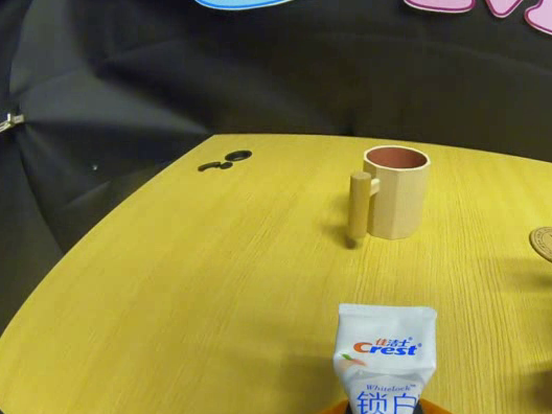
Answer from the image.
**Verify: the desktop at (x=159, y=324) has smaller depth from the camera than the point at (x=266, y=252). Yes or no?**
yes

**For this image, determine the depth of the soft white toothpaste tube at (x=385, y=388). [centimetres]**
10.7 cm

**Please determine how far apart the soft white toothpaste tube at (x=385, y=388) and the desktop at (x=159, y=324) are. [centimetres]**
26.0 cm

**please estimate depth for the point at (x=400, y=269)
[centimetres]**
32.4 cm

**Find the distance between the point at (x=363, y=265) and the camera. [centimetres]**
33.9 cm

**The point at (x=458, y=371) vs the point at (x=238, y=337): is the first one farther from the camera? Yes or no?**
no

